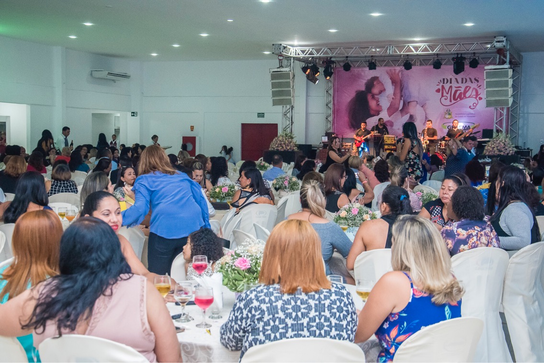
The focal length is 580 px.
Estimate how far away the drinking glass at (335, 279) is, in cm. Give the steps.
Opposite edges: (327, 276), (343, 280)
Actual size ~ 8.5 cm
Apparent size = sqrt((343 - 327)**2 + (280 - 276)**2) = 16 px
Depth = focal length * actual size / apparent size = 580 * 8.5 / 16 = 308.1 cm
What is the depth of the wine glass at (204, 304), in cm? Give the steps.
Opposite edges: (204, 286), (204, 328)
Actual size ~ 19.7 cm
Apparent size = 328 - 286 = 42 px
Depth = focal length * actual size / apparent size = 580 * 19.7 / 42 = 272.0 cm
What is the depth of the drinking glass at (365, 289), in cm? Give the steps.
Opposite edges: (364, 279), (364, 302)
Actual size ~ 12.4 cm
Apparent size = 302 - 279 = 23 px
Depth = focal length * actual size / apparent size = 580 * 12.4 / 23 = 312.7 cm
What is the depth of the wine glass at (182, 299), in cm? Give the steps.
Opposite edges: (183, 281), (183, 322)
Actual size ~ 20.3 cm
Apparent size = 322 - 281 = 41 px
Depth = focal length * actual size / apparent size = 580 * 20.3 / 41 = 287.2 cm
